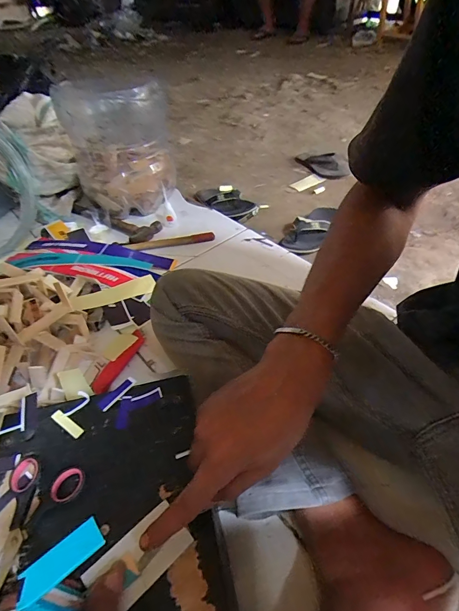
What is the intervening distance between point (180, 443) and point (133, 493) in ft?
0.198

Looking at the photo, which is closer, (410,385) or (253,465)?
(253,465)

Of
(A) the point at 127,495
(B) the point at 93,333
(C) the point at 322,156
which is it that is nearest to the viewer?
(A) the point at 127,495

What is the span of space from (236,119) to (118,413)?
178.6cm

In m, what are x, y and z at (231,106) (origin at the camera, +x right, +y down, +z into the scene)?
(0.010, -1.058, 1.898)

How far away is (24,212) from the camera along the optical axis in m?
0.866

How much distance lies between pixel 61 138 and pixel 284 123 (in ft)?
4.141

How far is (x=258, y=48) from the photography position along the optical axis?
2418 mm

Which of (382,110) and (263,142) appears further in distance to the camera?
(263,142)

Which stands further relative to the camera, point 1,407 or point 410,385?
point 1,407

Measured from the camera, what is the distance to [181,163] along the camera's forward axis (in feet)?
4.834

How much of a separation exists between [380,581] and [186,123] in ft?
6.010

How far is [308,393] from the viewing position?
0.291 meters

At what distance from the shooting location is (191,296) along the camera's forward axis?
507 mm

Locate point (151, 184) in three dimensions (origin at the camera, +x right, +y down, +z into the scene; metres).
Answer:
(-0.196, -0.304, 0.897)

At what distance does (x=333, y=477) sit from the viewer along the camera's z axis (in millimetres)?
395

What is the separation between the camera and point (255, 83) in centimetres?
208.5

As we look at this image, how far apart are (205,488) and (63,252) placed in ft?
2.140

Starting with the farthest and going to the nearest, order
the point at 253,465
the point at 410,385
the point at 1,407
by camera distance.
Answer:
the point at 1,407 → the point at 410,385 → the point at 253,465

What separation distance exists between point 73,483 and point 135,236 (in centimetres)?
59.1

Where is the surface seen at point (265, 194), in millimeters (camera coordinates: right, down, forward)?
(128, -392, 1261)

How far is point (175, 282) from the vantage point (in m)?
0.522

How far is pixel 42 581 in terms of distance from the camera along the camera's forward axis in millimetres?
198
